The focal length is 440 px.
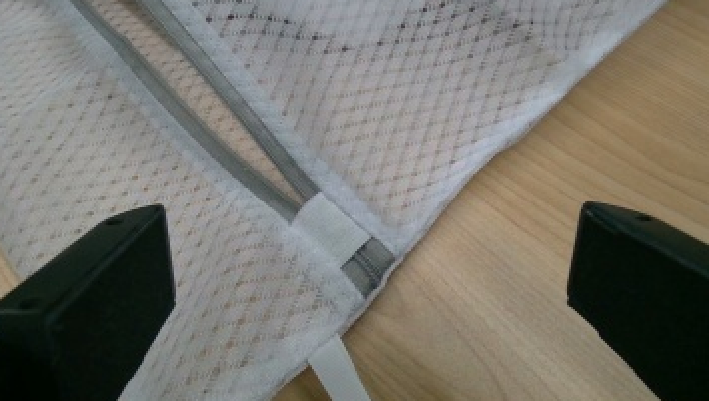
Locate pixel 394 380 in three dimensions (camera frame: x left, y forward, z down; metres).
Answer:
(-0.012, 0.136, 0.055)

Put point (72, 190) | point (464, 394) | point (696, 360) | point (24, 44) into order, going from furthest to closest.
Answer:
point (24, 44), point (72, 190), point (464, 394), point (696, 360)

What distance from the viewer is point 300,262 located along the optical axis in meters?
0.15

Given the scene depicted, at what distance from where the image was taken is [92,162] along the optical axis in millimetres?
167

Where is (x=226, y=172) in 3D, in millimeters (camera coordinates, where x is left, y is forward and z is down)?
(50, 166, -11)

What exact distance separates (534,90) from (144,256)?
0.586 ft

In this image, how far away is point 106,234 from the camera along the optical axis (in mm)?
74

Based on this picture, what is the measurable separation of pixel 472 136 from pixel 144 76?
0.486 feet

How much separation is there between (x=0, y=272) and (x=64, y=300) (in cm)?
12.0

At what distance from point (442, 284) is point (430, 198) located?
0.03 meters

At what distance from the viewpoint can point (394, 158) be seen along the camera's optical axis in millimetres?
174

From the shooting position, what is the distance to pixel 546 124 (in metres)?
0.19

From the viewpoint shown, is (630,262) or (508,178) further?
(508,178)

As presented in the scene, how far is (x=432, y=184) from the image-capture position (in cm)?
16.9

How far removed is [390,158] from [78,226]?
0.12m

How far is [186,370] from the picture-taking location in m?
0.13

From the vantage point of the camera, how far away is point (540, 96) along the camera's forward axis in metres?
0.20

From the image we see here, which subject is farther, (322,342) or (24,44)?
(24,44)

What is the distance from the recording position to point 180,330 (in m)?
0.14

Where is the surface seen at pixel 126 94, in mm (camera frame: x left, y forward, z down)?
(101, 186, -47)

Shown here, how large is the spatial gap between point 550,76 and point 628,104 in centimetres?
3.8

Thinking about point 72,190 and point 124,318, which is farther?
point 72,190

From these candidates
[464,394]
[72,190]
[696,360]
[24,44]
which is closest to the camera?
[696,360]
